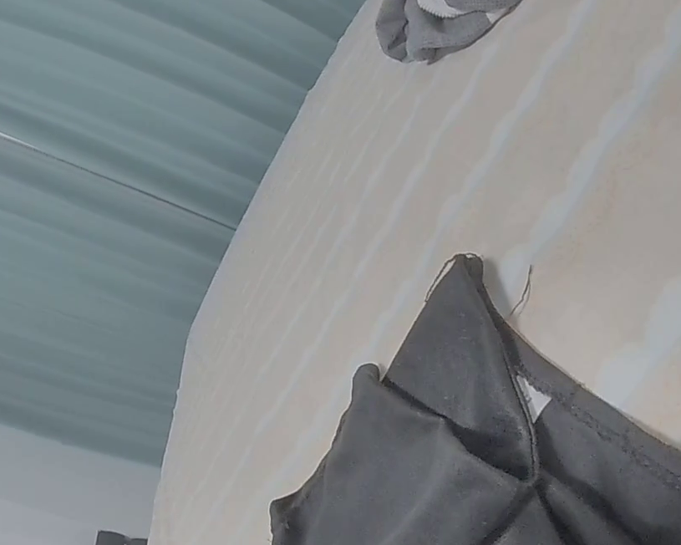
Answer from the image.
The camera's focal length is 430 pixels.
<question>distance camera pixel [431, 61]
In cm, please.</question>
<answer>Pixel [431, 61] sits about 40.5 centimetres away.</answer>
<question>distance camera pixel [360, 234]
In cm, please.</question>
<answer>Pixel [360, 234] sits about 38.3 centimetres away.</answer>
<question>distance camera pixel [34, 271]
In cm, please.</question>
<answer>Pixel [34, 271] sits about 173.2 centimetres away.</answer>
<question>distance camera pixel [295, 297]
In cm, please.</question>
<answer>Pixel [295, 297] sits about 49.3 centimetres away.</answer>
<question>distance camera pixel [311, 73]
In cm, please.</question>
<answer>Pixel [311, 73] sits about 151.1 centimetres away.</answer>
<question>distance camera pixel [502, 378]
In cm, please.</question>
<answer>Pixel [502, 378] sits about 16.3 centimetres away.</answer>
